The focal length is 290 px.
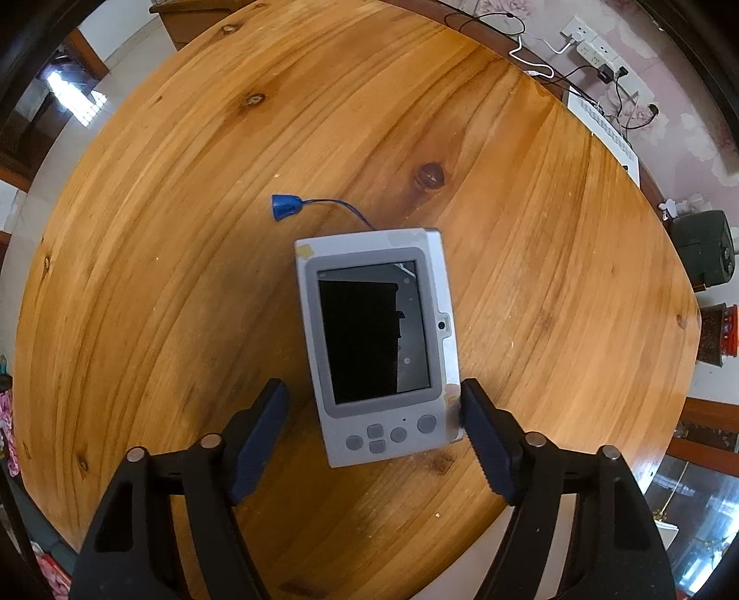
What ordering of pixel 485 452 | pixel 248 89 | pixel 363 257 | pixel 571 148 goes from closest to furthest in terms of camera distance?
pixel 485 452, pixel 363 257, pixel 248 89, pixel 571 148

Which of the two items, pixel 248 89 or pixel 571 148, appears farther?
pixel 571 148

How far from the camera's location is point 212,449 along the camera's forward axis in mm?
66

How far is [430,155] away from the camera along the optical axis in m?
0.14

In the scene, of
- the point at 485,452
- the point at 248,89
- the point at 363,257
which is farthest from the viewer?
the point at 248,89

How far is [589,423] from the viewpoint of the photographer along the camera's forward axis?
139 mm

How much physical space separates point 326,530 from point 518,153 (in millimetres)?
250

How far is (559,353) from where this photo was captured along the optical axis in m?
0.14

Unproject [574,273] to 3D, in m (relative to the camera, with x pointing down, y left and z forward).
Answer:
(-0.018, -0.128, 0.143)

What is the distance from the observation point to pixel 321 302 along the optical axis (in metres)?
0.10

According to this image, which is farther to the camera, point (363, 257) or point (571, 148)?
point (571, 148)

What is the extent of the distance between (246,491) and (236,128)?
0.549 ft

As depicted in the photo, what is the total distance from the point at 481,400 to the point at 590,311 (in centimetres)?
11.8

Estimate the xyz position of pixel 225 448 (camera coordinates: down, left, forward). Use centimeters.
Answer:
(4.4, 4.3, 6.8)

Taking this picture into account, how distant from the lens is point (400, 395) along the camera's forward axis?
0.10m

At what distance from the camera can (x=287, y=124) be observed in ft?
0.42

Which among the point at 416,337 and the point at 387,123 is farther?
the point at 387,123

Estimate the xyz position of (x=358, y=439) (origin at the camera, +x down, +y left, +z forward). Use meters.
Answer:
(0.052, 0.004, 0.097)

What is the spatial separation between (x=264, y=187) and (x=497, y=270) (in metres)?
0.12

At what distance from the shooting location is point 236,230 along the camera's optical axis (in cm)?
12.1

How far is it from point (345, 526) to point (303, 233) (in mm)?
153

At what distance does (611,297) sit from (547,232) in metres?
0.08

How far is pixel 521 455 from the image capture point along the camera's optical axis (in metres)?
0.06
